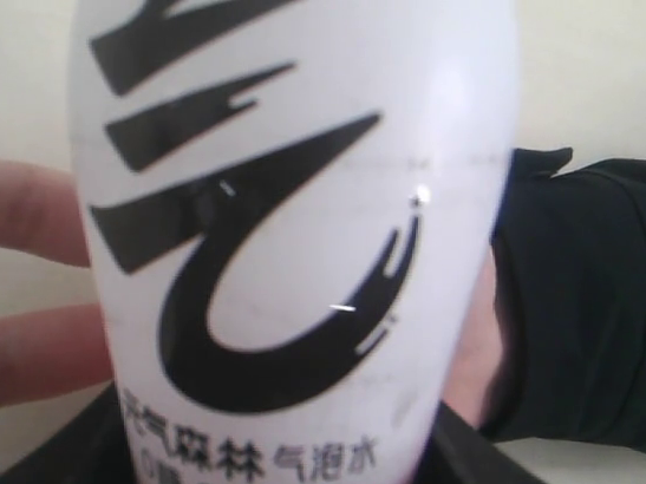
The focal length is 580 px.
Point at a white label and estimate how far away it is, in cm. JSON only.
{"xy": [284, 272], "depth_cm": 6.1}
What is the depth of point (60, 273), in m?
0.181
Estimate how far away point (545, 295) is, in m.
0.174
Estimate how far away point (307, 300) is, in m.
0.062
